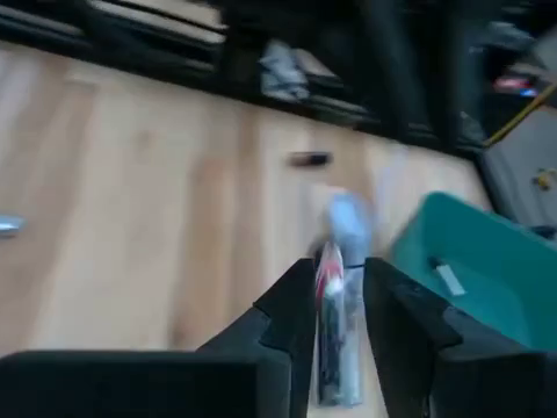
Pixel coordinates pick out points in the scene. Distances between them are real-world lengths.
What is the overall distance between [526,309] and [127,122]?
47.9 centimetres

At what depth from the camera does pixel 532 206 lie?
6.887 ft

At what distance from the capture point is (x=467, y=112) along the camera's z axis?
0.463 ft

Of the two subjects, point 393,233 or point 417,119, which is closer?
point 417,119

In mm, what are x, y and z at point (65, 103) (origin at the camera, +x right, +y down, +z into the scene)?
(-209, -104, 382)

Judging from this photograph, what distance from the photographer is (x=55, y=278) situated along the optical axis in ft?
0.947

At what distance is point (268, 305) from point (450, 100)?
0.119 metres

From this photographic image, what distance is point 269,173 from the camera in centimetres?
41.4

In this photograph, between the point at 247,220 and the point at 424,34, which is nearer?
the point at 424,34

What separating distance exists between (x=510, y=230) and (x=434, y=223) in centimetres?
7.6

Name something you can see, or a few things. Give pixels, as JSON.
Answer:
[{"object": "silvery battery", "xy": [331, 337]}]

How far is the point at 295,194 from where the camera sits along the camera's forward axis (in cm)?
40.9

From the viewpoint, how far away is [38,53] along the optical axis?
0.407 meters

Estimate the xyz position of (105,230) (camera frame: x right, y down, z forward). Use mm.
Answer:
(-144, 18, 321)

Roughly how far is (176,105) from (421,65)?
0.319 meters

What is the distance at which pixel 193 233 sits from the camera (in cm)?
34.5

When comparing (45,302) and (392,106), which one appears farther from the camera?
(45,302)

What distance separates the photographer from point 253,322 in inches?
2.68
